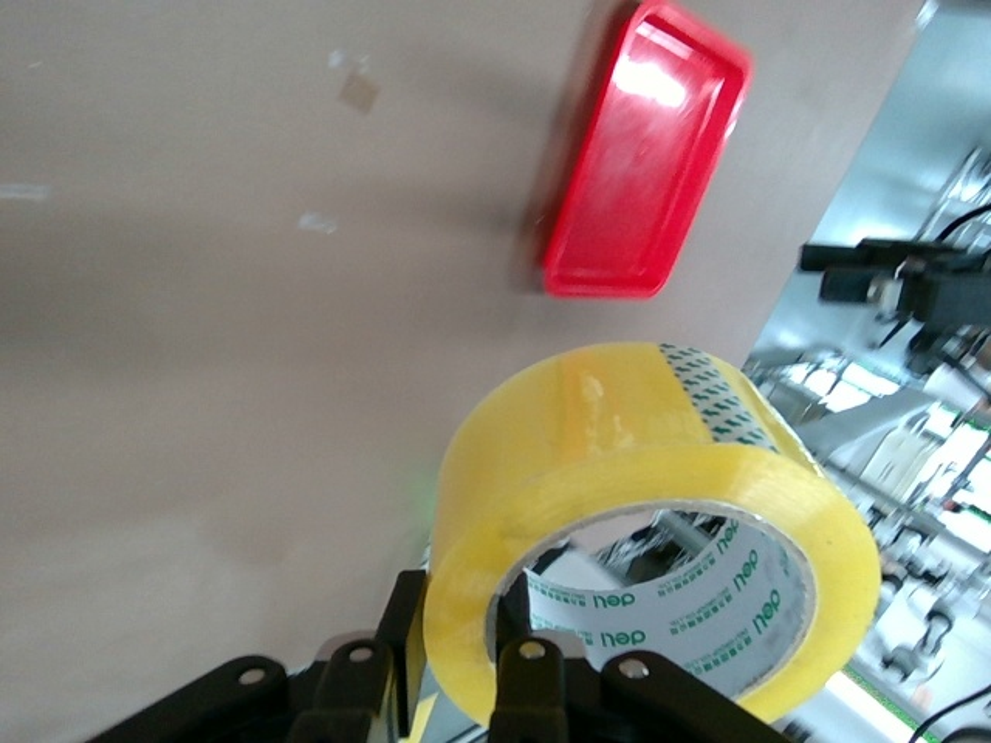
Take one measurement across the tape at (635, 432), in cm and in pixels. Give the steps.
Physical size ≈ 10.0 cm
Opposite edges: (433, 533), (867, 531)
Apparent size = √((867 − 433)² + (533 − 531)²) = 434 px
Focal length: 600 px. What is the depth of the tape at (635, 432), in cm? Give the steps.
Distance = focal length × physical size ÷ apparent size = 600 × 10.0 ÷ 434 = 13.8 cm
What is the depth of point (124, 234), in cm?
43.6
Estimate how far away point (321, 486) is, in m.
0.697
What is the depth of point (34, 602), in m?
0.532
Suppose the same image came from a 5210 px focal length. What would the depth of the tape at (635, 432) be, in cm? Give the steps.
Distance = focal length × physical size ÷ apparent size = 5210 × 10.0 ÷ 434 = 120.0 cm
